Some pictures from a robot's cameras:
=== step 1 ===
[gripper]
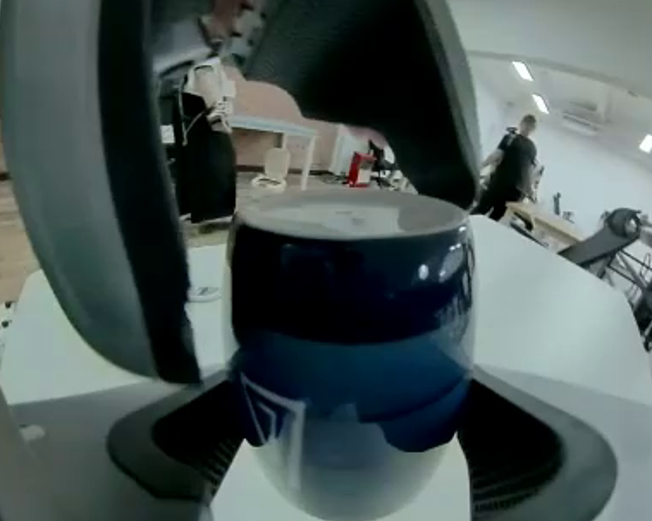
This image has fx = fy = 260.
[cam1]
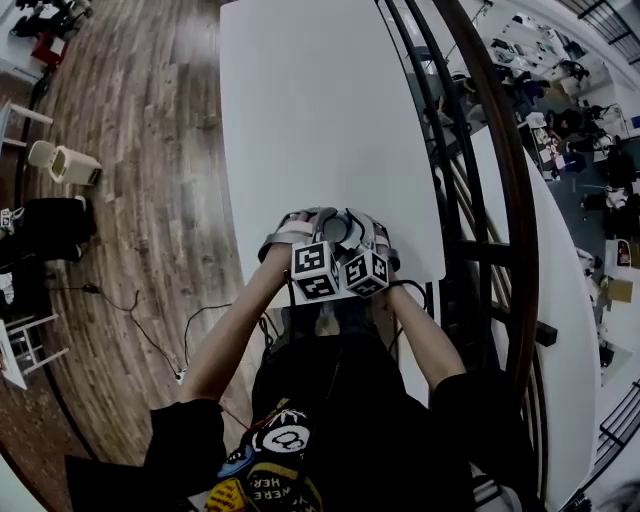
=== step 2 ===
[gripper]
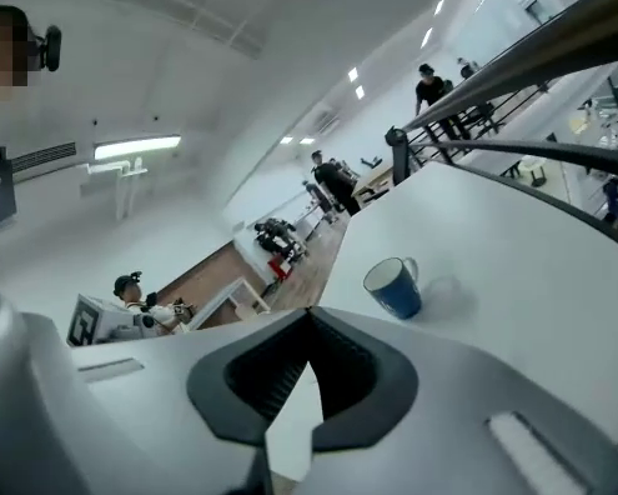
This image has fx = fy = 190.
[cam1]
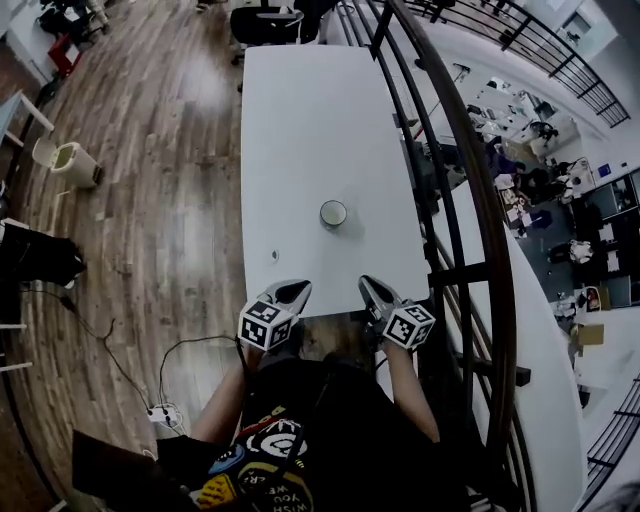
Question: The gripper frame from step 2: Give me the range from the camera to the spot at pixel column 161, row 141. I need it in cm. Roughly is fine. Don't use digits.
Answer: One hundred ninety centimetres

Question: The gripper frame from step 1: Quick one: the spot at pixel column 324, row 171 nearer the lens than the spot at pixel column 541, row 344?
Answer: No

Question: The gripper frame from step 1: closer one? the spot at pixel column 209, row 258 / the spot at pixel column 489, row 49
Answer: The spot at pixel column 209, row 258

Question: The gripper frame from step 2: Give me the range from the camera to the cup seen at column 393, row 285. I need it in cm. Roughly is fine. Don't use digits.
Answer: Twenty-seven centimetres

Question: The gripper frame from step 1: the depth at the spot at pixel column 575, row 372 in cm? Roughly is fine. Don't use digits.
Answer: Twenty-five centimetres

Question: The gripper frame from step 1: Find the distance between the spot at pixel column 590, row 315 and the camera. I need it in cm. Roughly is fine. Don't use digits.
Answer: Thirty-eight centimetres

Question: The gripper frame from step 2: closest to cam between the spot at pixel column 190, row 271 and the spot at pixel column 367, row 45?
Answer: The spot at pixel column 367, row 45

